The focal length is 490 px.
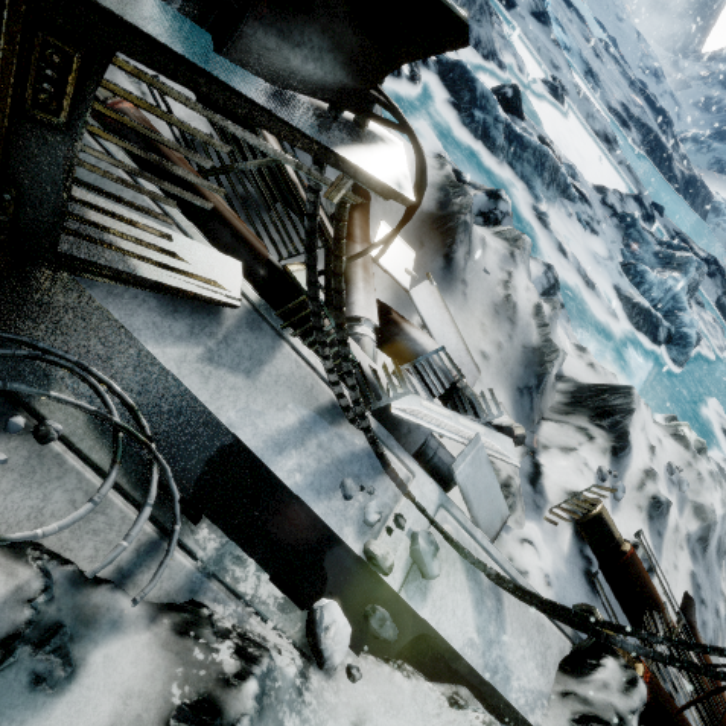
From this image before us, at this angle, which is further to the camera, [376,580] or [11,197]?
[376,580]

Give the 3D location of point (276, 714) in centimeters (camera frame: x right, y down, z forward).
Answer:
(-23, 93, 122)

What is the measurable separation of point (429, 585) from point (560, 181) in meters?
10.8

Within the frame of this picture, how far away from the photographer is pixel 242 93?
130 centimetres

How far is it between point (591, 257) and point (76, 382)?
35.1 ft

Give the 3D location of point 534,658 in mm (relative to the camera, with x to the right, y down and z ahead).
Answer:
(818, 1405, 2125)

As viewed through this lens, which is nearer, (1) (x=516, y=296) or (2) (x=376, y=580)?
(2) (x=376, y=580)

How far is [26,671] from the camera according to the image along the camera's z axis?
1.03 meters

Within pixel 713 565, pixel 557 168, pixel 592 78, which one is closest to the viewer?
pixel 713 565

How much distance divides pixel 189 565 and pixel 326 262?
1952mm

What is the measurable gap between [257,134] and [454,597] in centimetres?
257

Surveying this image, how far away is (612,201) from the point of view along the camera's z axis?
1328 centimetres

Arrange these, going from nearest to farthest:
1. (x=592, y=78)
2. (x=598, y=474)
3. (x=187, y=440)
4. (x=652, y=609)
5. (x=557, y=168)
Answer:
(x=187, y=440) < (x=652, y=609) < (x=598, y=474) < (x=557, y=168) < (x=592, y=78)

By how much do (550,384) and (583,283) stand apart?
5.37 meters

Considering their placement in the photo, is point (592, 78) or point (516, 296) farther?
point (592, 78)

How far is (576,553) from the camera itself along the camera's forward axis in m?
3.12

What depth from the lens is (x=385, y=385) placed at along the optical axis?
241 centimetres

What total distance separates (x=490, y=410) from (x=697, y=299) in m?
16.7

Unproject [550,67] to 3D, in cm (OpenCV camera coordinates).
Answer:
(685, -1055, 1828)

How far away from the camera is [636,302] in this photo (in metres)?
10.0

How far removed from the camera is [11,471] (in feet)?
4.47

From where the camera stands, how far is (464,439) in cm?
252

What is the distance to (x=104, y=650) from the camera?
1.19 m
